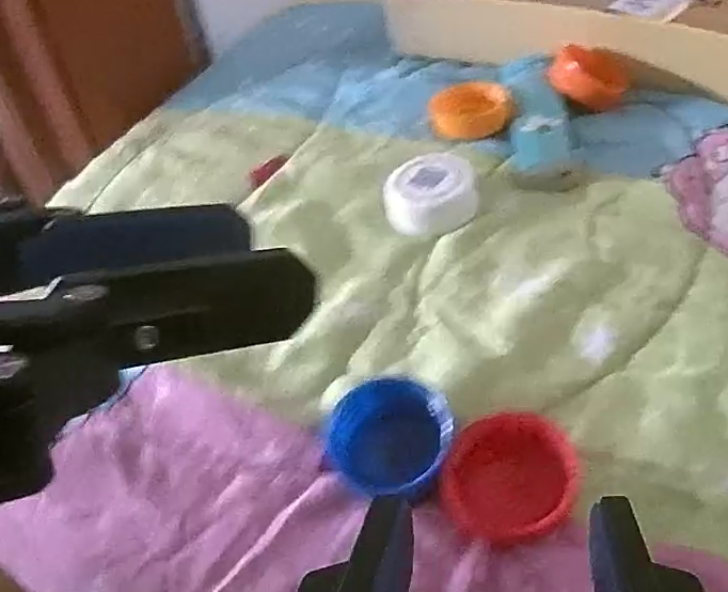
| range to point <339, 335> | 7.6 in |
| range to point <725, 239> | 7.3 in |
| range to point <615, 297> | 7.1 in |
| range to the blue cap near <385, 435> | 6.3 in |
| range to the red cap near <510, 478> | 5.7 in |
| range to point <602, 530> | 3.9 in |
